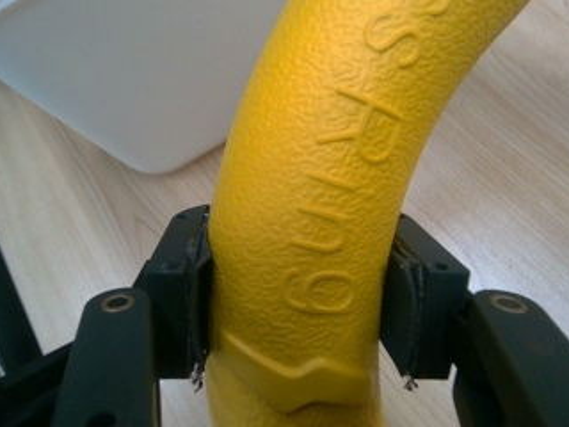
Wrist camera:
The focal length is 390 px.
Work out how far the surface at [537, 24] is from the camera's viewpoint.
The depth is 237 millimeters.
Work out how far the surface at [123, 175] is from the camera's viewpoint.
The depth is 268 millimeters.
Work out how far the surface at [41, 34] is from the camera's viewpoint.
The depth is 132 millimeters.
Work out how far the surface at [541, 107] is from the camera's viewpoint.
The depth is 221 millimeters.
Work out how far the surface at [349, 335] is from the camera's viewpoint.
The depth is 72 millimeters.
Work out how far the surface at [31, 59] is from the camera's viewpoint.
The depth is 138 millimeters.
